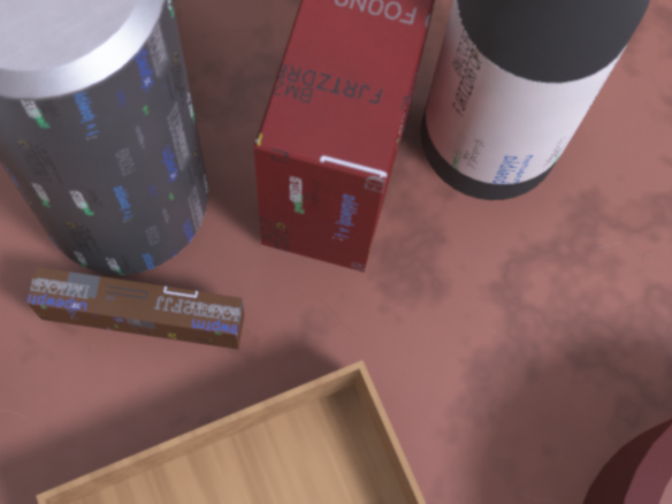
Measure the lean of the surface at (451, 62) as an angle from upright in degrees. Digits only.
0
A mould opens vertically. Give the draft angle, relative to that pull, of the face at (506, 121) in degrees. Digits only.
0
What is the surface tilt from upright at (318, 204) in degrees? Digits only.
0
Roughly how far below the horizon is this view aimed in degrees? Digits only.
72
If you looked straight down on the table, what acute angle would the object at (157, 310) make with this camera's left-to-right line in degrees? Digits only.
8
